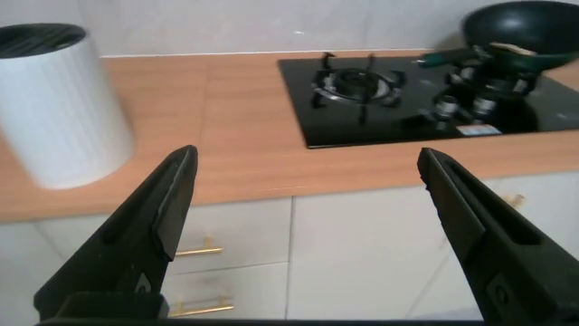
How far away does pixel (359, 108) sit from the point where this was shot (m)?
About 0.65 m
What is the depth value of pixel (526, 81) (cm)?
About 66 cm
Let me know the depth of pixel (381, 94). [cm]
About 70 cm
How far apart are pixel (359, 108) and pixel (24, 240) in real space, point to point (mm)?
About 652 mm
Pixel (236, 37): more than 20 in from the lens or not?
Yes
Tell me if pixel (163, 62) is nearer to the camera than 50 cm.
No
